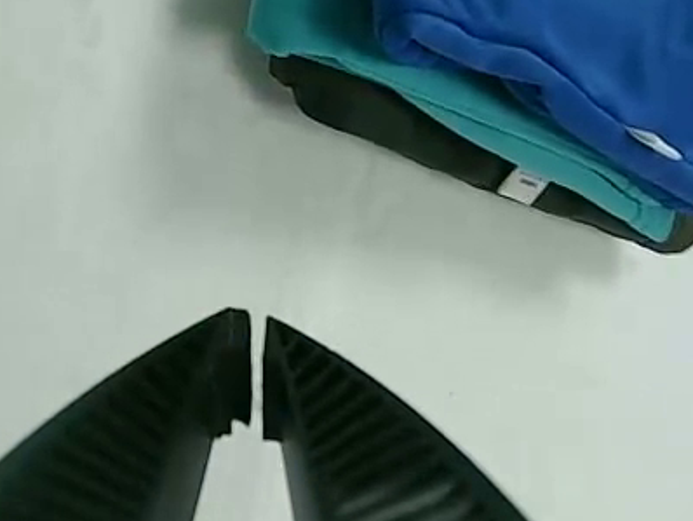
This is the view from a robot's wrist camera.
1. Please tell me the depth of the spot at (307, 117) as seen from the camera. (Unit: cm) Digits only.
28.0
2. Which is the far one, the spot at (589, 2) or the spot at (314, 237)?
spot at (314, 237)
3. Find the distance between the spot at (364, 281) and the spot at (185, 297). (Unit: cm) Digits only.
6.4
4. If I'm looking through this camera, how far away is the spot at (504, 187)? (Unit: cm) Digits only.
27.5
